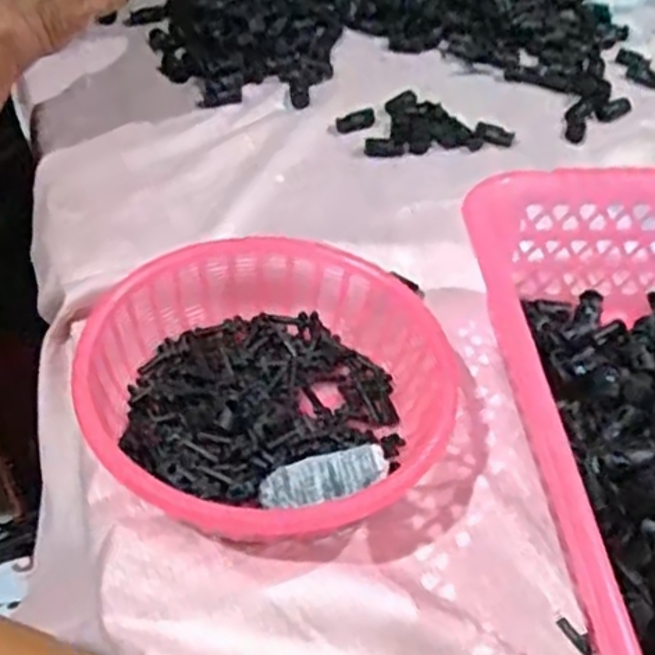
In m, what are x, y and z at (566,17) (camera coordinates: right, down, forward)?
(0.196, -0.254, 0.730)

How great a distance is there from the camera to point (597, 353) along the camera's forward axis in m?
0.440

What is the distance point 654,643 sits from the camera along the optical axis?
30.9 cm

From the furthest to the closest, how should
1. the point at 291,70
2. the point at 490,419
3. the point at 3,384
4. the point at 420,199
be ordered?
1. the point at 3,384
2. the point at 291,70
3. the point at 420,199
4. the point at 490,419

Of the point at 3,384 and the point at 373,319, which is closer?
the point at 373,319

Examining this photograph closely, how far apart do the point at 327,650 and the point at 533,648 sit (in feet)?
0.284

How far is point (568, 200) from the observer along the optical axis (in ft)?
1.516

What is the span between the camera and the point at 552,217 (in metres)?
0.465

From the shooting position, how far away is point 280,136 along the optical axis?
1.947 feet

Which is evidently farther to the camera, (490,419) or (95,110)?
(95,110)

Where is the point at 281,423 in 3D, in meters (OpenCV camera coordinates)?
(-0.022, 0.046, 0.403)

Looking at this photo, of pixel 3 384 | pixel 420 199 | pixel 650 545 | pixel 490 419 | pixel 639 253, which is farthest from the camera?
pixel 3 384

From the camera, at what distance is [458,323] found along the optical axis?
47.4 centimetres

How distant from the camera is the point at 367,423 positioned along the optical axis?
1.370ft

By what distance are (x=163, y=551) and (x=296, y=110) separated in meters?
0.368

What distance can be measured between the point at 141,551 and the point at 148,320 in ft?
0.424

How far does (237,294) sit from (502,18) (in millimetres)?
396

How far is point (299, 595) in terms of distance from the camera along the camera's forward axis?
1.138 feet

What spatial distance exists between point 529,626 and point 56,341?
10.95 inches

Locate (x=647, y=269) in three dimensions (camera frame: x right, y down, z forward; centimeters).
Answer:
(17.7, -3.2, 48.6)

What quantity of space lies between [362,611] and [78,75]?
46.9cm

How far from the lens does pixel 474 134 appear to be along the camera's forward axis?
60.1 centimetres

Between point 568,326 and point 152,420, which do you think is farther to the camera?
point 568,326
